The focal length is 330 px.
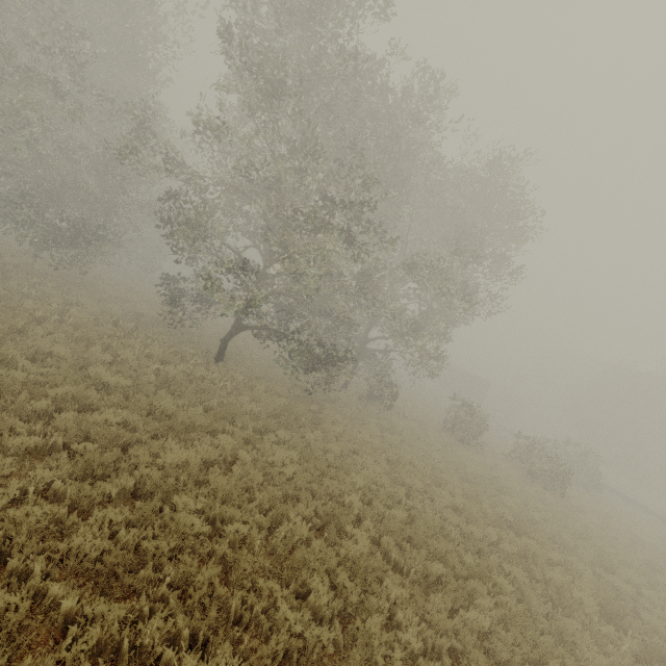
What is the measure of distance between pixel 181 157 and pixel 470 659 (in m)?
17.1

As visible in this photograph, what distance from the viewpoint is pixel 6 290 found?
14594 millimetres

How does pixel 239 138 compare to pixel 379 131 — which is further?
pixel 379 131

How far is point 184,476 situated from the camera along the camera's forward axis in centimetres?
712

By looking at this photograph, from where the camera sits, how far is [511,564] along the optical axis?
9.12m

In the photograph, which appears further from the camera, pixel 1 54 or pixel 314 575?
pixel 1 54

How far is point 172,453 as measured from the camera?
7609mm

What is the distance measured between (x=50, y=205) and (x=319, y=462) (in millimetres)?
22097

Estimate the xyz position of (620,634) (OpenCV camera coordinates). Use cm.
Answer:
(744, 779, 861)

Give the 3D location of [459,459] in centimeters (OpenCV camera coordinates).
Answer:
(714, 714, 1880)

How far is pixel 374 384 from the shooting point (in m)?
22.8

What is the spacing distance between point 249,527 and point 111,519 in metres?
2.35

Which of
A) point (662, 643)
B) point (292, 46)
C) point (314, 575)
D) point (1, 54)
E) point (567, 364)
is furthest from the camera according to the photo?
point (567, 364)

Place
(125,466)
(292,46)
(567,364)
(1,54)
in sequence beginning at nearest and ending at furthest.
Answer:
(125,466), (292,46), (1,54), (567,364)

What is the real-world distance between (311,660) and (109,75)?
28.2m

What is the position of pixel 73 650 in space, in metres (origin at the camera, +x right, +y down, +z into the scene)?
(-2.77, 3.39, 3.55)

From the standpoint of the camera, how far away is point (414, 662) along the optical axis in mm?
5500

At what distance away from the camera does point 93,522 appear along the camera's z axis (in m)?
5.15

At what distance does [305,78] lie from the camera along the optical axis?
12.2m

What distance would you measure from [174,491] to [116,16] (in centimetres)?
2250

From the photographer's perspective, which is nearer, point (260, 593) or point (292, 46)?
point (260, 593)
